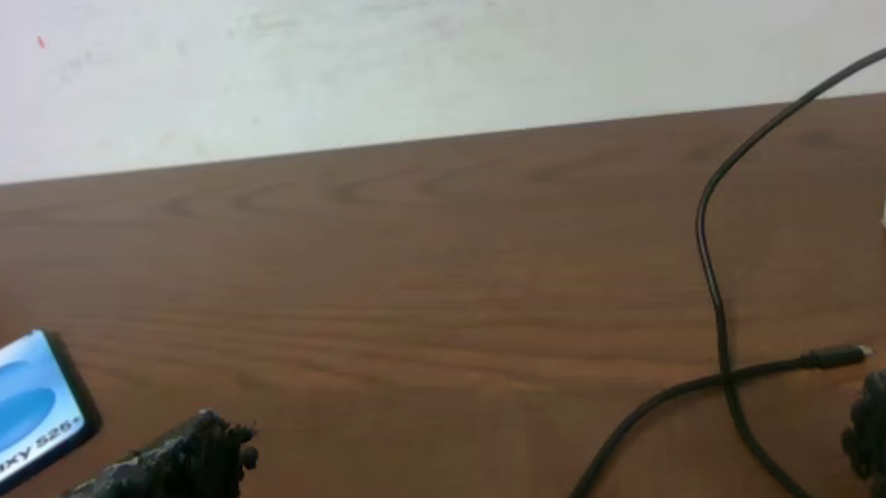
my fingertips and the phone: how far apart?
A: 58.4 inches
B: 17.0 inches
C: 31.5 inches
B: 17.0 inches
